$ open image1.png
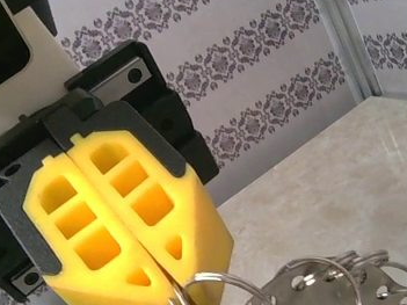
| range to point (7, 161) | 15.2 cm. |
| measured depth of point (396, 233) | 53.3 cm. |
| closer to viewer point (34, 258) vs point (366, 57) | Point (34, 258). |
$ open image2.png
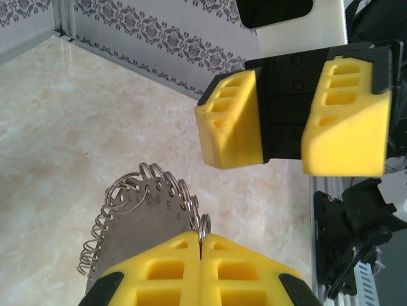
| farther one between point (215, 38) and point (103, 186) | Point (215, 38). |
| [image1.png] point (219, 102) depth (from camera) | 83.1 cm. |
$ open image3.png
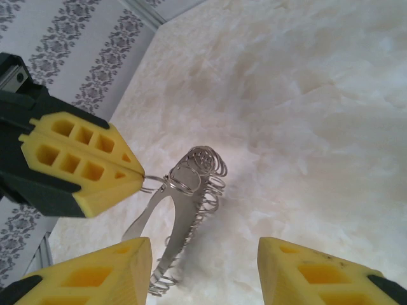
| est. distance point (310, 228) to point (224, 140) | 15.7 cm. |
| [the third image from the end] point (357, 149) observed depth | 74.1 cm. |
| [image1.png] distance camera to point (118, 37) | 74.4 cm. |
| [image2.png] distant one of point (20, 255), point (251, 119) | Point (20, 255). |
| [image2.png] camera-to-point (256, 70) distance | 14.5 cm. |
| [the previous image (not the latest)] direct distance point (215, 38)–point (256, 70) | 51.5 cm. |
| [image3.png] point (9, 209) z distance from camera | 66.2 cm. |
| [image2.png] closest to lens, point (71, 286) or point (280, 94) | Point (280, 94). |
